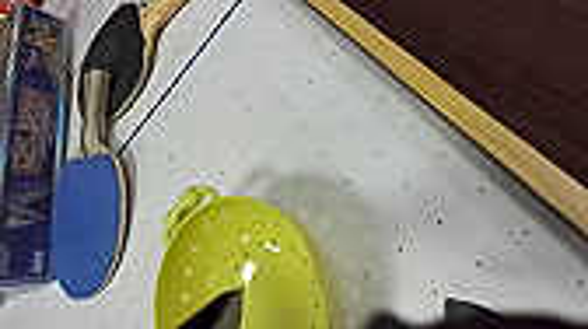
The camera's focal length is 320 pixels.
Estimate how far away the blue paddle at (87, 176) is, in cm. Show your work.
True size: about 24.5 cm
Edges: (87, 71), (87, 295)
Size in pixels = 295 - 71 = 224 px
Depth = focal length * true size / size in pixels = 320 * 24.5 / 224 = 35.0 cm
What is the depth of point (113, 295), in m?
0.306
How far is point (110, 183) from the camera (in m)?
0.321
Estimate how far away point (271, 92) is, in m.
0.245
